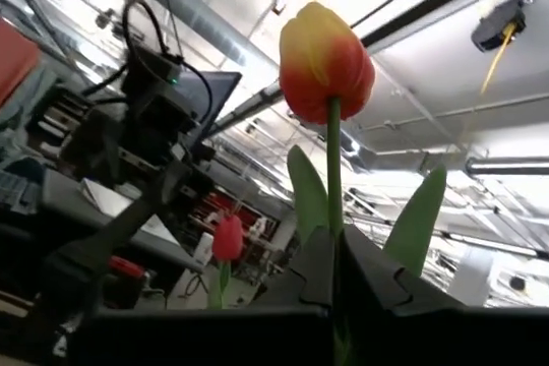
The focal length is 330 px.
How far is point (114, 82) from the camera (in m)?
0.385
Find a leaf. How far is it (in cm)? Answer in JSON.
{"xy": [409, 238], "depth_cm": 11.5}
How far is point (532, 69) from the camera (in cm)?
221.3
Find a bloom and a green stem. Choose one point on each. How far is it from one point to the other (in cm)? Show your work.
Bloom: at (325, 64), depth ~ 10.3 cm
Green stem: at (334, 193), depth ~ 10.9 cm
Gap across the image ~ 4.1 cm
Depth gap = 10.9 - 10.3 = 0.6 cm
Straight-line distance = sqrt(gap across the image**2 + depth gap**2) = sqrt(4.1**2 + 0.6**2) = 4.1 cm
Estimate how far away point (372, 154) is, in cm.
447.8
